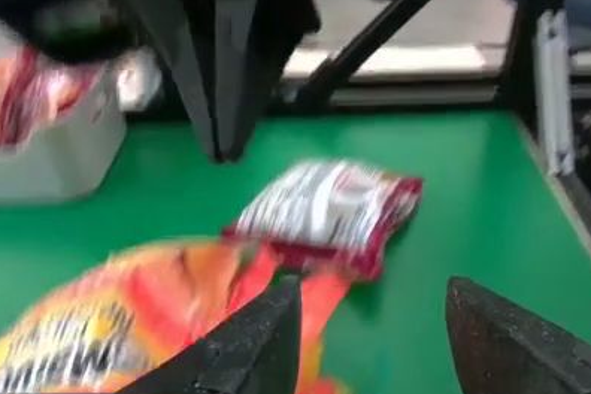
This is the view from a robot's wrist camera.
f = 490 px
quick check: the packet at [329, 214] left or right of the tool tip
left
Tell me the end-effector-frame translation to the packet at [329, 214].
0.012 m to the left, 0.062 m down and 0.222 m forward
